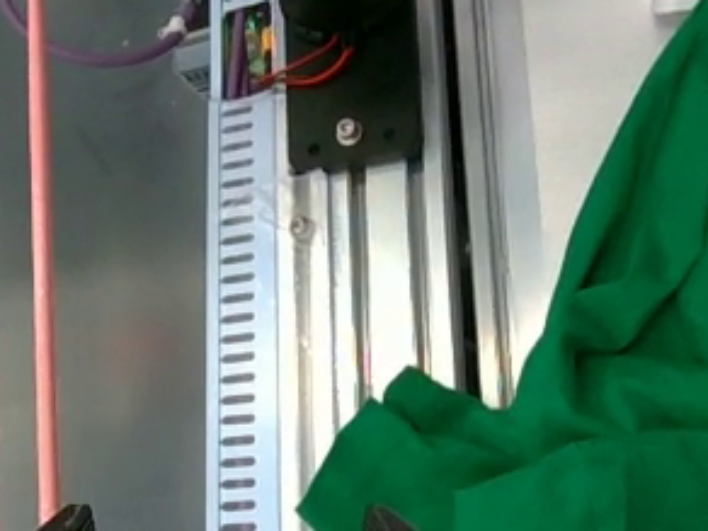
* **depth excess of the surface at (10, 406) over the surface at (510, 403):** 10.8cm.
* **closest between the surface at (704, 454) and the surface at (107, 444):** The surface at (704, 454).
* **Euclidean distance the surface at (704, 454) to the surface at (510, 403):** 7.7cm.
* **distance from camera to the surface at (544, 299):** 45.4cm.
